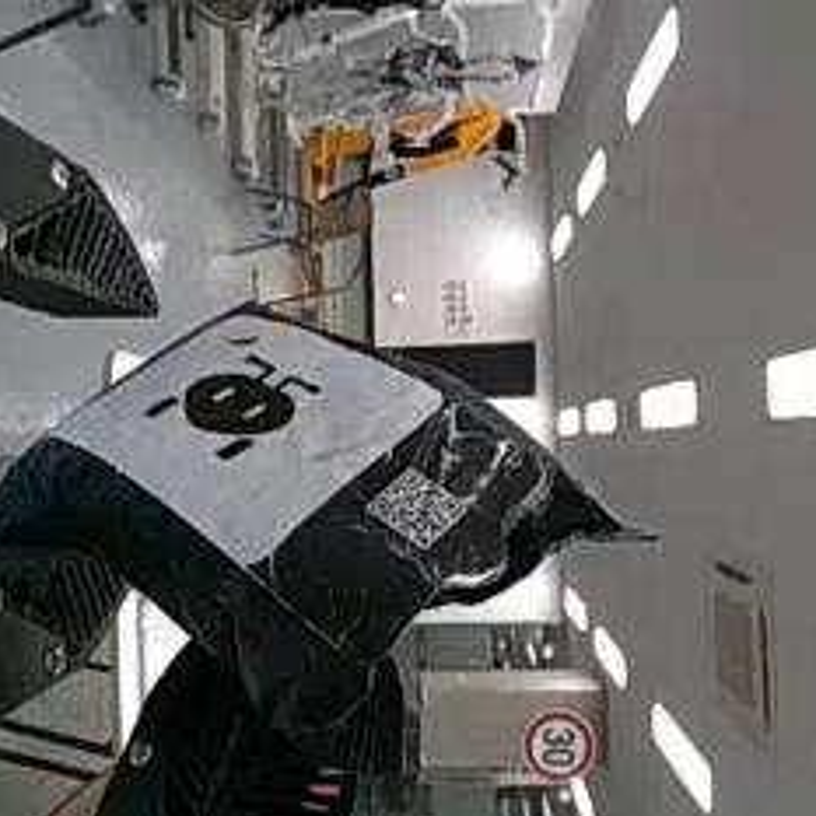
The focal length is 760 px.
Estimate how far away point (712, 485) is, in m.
4.345
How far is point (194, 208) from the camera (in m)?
3.511
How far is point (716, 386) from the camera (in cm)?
421.1
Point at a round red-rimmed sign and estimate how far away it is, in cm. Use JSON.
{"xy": [562, 747], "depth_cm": 468.4}
